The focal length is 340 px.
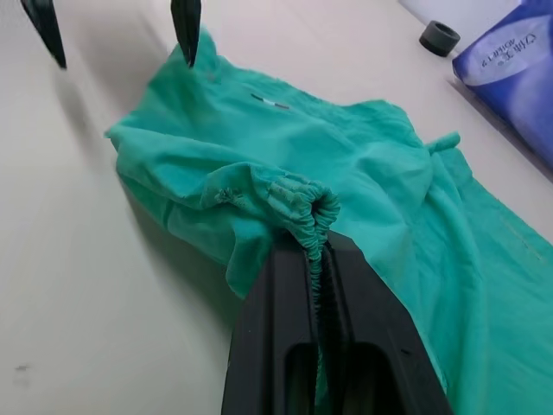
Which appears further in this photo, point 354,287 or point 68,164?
point 68,164

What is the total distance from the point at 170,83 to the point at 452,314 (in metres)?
0.24

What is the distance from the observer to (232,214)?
4.36 inches

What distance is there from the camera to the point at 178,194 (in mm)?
136

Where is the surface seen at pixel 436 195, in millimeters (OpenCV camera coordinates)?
(132, -11, 275)

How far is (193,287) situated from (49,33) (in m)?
0.17

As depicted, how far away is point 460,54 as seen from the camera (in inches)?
20.42

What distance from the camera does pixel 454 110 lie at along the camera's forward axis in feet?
1.61

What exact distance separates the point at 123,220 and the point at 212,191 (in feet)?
0.32

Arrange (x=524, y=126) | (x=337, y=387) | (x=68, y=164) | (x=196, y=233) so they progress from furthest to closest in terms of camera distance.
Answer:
(x=524, y=126), (x=68, y=164), (x=196, y=233), (x=337, y=387)

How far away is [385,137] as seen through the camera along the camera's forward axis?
1.022ft

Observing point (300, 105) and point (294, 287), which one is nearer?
point (294, 287)

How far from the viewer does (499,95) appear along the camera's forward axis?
0.48m

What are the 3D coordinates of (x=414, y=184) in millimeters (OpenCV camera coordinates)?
(106, -18, 257)

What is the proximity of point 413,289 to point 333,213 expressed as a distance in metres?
0.13

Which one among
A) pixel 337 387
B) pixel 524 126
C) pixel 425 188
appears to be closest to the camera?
pixel 337 387

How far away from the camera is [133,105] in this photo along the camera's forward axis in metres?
0.24

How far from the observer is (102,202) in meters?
0.19

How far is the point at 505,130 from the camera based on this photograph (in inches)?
20.12

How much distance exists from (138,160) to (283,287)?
12.0 cm

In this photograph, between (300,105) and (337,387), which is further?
(300,105)

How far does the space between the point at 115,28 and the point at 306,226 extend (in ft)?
1.00

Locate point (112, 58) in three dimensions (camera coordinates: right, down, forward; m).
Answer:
(-0.128, -0.120, 0.267)
